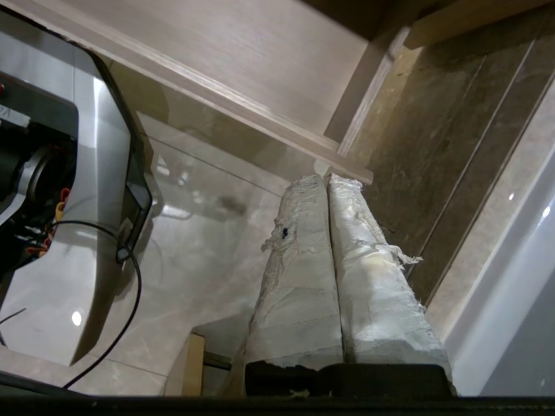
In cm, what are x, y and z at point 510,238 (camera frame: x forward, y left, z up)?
(39.9, -26.2, -3.5)

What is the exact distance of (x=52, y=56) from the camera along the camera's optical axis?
617mm

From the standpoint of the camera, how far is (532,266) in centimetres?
40.0

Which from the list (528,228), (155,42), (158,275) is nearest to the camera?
(528,228)

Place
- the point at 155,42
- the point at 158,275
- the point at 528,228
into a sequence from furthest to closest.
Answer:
the point at 158,275 → the point at 155,42 → the point at 528,228

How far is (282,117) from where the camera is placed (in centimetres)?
62.0

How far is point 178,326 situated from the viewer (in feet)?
3.35

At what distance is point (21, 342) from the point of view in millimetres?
723

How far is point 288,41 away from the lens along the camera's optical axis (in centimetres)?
58.6

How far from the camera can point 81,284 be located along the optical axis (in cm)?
71.5

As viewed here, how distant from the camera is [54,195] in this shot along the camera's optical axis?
0.73m

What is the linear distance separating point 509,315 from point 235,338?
789 millimetres

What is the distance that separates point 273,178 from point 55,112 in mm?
498

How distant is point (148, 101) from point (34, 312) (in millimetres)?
502

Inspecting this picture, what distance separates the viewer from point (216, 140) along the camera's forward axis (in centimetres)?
92.1

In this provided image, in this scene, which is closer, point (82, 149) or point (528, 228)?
point (528, 228)

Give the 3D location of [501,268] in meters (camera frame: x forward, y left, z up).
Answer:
(0.396, -0.251, -0.068)

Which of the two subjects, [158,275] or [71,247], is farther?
[158,275]

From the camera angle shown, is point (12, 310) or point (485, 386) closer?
point (485, 386)

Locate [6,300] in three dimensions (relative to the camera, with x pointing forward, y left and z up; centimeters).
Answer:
(70.1, 50.3, -17.3)

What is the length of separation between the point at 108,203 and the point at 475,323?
0.62 m

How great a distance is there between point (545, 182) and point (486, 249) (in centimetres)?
9.7
